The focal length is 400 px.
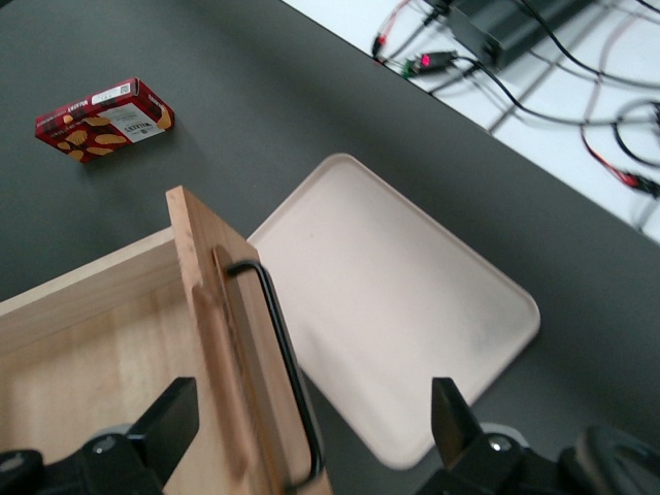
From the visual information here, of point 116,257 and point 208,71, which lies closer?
point 116,257

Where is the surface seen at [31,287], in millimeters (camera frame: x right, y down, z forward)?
(-556, 72, 722)

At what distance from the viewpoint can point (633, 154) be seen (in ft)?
1.659

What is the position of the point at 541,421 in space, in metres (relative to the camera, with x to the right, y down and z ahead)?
(0.238, 0.199, 0.452)

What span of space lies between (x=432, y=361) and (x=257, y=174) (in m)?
0.395

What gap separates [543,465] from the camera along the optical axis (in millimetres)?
95

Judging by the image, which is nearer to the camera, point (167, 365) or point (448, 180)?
point (167, 365)

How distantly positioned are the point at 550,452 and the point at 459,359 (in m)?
0.135

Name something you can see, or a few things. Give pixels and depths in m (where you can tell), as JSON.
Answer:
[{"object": "red cookie box", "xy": [104, 120], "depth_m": 0.676}, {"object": "handle", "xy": [288, 361]}]

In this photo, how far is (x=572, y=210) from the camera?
506 mm

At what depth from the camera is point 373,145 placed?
2.004 ft

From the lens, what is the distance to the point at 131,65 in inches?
32.21

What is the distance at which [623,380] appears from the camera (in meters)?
0.441

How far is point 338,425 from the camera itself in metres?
0.510

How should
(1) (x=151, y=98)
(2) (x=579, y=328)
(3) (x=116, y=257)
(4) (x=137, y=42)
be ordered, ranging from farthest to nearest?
(4) (x=137, y=42)
(1) (x=151, y=98)
(2) (x=579, y=328)
(3) (x=116, y=257)

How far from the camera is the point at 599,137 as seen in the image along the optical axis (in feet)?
1.721

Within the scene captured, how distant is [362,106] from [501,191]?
255 millimetres

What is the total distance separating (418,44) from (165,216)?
0.510 m
